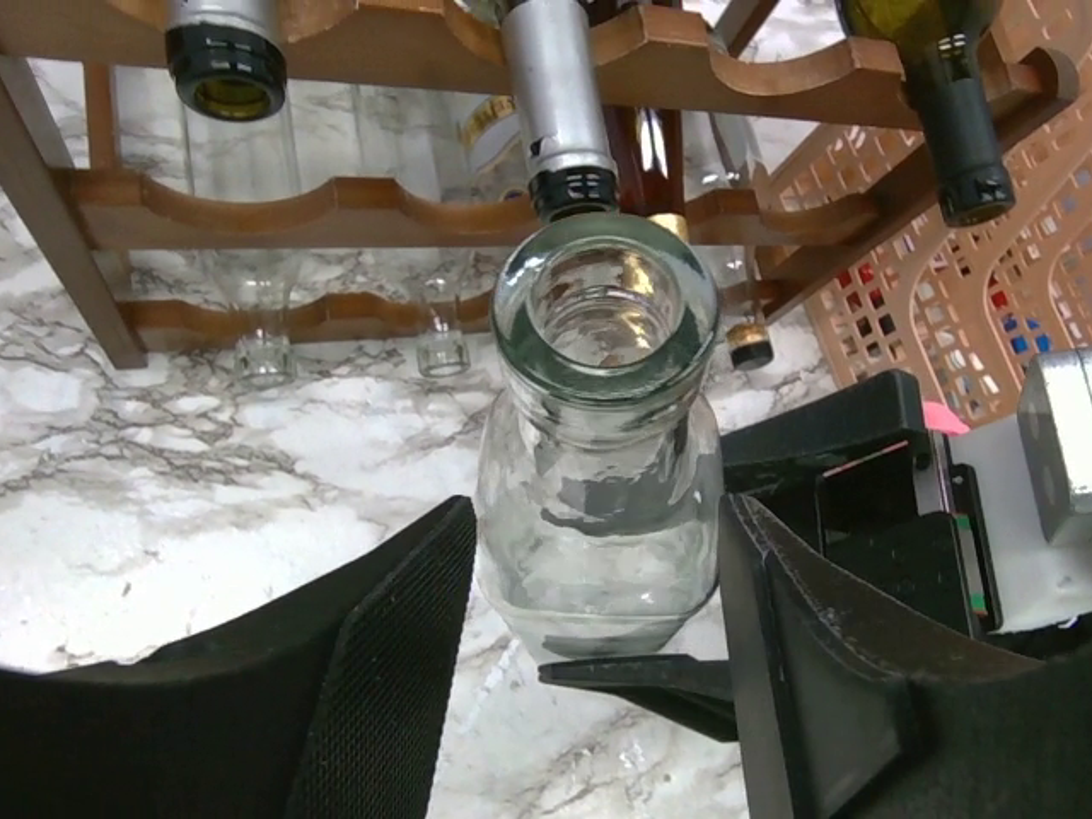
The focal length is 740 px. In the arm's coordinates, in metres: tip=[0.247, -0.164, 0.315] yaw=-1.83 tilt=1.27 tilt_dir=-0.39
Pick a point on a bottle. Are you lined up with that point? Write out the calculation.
Bottle: at (958, 127)
Where the gripper would land if lowered vertically: (595, 511)
Error right in the image ≈ 0.177 m
Error up in the image ≈ 0.193 m
Image right, in the arm's axes = (cos(yaw), sin(yaw)) = (cos(-1.83), sin(-1.83)) = (-0.256, -0.967)
Image up, in the arm's axes = (-sin(yaw), cos(yaw)) = (0.967, -0.256)
Move = error right · image right + error up · image up = 0.177 · (-0.256, -0.967) + 0.193 · (0.967, -0.256) = (0.141, -0.221) m
Target = tip + move = (0.247, -0.164) + (0.141, -0.221) = (0.388, -0.385) m
Distance to move = √(0.141² + (-0.221)²) = 0.262 m
Lined up (within 0.02 m)? 0.262 ≥ 0.02, so no
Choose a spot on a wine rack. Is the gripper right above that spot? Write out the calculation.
Wine rack: at (99, 212)
Where the gripper would land if lowered vertically: (595, 511)
Error right in the image ≈ -0.143 m
Error up in the image ≈ 0.137 m
Image right, in the arm's axes = (cos(yaw), sin(yaw)) = (cos(-1.83), sin(-1.83)) = (-0.256, -0.967)
Image up, in the arm's axes = (-sin(yaw), cos(yaw)) = (0.967, -0.256)
Move = error right · image right + error up · image up = -0.143 · (-0.256, -0.967) + 0.137 · (0.967, -0.256) = (0.169, 0.103) m
Target = tip + move = (0.247, -0.164) + (0.169, 0.103) = (0.416, -0.061) m
Distance to move = √(0.169² + 0.103²) = 0.198 m
Lined up (within 0.02 m)? 0.198 ≥ 0.02, so no
